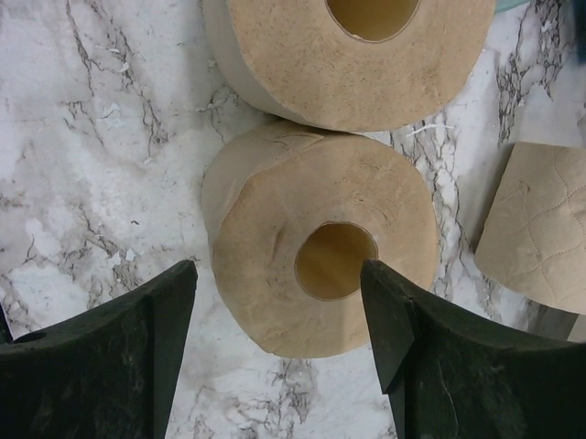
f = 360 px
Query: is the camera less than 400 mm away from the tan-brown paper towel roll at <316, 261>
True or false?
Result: true
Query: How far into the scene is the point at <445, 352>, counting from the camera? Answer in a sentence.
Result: That's 70 mm.
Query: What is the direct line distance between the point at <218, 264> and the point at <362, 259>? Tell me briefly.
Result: About 70 mm apart.
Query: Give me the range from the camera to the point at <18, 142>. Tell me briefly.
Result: Around 205 mm.
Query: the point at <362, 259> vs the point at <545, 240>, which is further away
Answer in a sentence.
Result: That's the point at <545, 240>.
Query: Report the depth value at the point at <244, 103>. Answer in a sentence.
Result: It's about 230 mm away.
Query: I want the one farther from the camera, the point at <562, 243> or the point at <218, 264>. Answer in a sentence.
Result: The point at <562, 243>, it's more distant.
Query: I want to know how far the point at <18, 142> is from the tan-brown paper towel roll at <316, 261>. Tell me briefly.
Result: Somewhere around 184 mm.
